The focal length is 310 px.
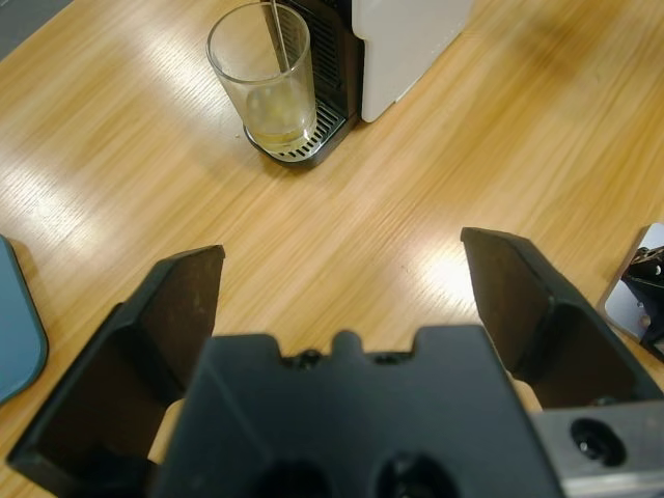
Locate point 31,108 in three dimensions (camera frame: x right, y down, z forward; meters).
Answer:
(-0.348, -0.182, 0.334)

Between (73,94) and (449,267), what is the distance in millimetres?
448

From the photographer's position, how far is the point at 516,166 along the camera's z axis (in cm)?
30.6

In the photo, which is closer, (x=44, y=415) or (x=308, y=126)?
(x=44, y=415)

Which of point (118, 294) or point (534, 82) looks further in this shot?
point (534, 82)

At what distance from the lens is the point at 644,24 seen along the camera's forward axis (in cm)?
34.7

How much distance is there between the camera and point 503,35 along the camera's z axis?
34.3 cm

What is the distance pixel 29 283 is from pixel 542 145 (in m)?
0.522

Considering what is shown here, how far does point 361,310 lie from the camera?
0.277 metres

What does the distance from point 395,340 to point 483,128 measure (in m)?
0.235

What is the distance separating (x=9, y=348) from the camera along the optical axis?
0.272 metres

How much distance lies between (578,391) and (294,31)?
0.891 feet

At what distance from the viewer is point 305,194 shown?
0.997 ft

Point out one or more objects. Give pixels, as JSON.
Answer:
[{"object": "clear glass tumbler", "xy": [264, 78]}]

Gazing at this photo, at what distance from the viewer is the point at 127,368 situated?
0.245 ft

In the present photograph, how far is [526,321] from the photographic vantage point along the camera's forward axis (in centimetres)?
8.4

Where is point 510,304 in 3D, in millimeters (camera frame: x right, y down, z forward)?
(52, 11, 92)

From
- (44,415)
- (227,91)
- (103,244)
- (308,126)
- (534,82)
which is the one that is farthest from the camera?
(534,82)
